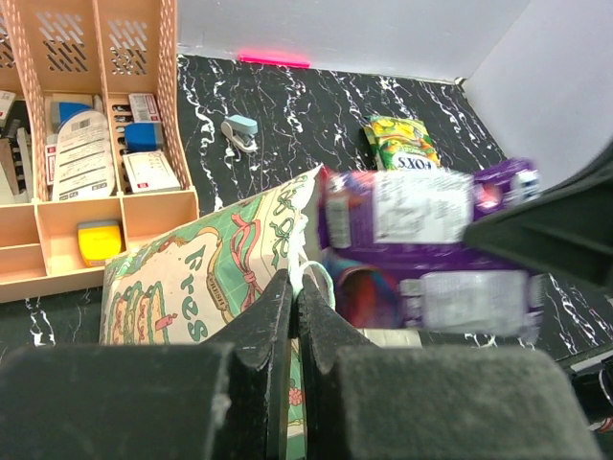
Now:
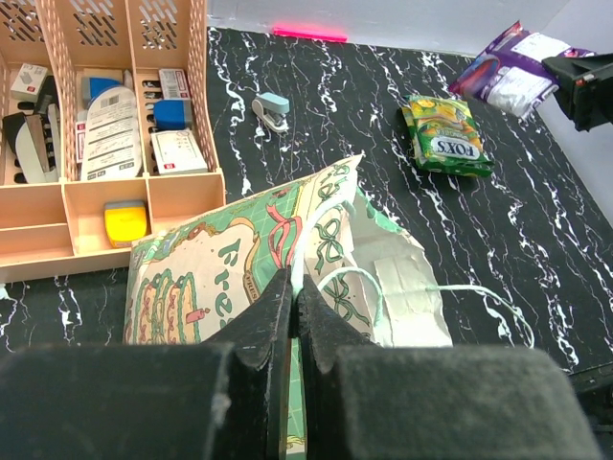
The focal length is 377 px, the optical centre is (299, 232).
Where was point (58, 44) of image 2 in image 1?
[29, 70]
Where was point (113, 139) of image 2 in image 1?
[85, 161]
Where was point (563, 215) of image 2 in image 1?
hidden
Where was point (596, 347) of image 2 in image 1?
[553, 343]
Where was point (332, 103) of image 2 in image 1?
[298, 124]
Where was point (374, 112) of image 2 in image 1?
[338, 132]
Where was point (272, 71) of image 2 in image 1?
[239, 95]
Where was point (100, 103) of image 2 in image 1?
[70, 127]
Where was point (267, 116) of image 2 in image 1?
[236, 137]
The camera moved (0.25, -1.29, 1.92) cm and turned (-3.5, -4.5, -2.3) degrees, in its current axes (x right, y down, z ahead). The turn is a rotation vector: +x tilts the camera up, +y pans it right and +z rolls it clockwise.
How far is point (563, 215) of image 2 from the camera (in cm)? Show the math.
In image 1: hidden, so can't triangulate
Depth: about 70.7 cm
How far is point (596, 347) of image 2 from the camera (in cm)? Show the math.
In image 1: (553, 343)
Lens distortion: small
With the camera's turn undone = (553, 343) rotated by (3.5, 4.5, 2.3) degrees = (589, 335)
Shift in y = 335 - 347 = -12 px
Pixels from centre = 335 - 232 = 103 px
Depth = (focal length * move down - pixels from centre * move ahead) / shift = (377 * (-1.29) - 103 * 1.92) / (-12) = (-486.33 - 197.76) / (-12) = -684.09 / (-12) = 57.0 cm
